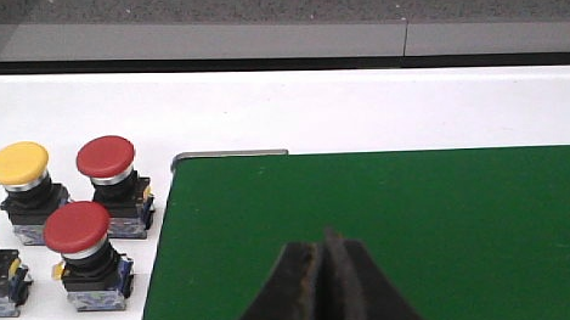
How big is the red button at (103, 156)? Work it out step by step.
Actual size: about 3.7 cm
Edges: (77, 156), (134, 156)
Apparent size = 134 - 77 = 57 px
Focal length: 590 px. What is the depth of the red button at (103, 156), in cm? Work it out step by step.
Distance from the camera = focal length * actual size / apparent size = 590 * 3.7 / 57 = 38.3 cm
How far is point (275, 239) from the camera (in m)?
0.353
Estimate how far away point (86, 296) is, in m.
0.384
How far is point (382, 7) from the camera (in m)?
0.538
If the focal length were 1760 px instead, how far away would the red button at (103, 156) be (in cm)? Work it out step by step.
Distance from the camera = focal length * actual size / apparent size = 1760 * 3.7 / 57 = 114.2 cm
